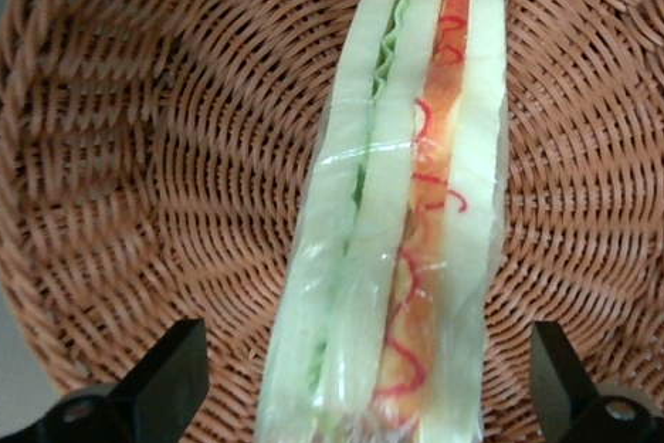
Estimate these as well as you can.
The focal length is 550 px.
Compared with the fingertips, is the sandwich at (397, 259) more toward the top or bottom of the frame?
top
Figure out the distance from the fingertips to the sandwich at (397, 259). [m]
0.044 metres
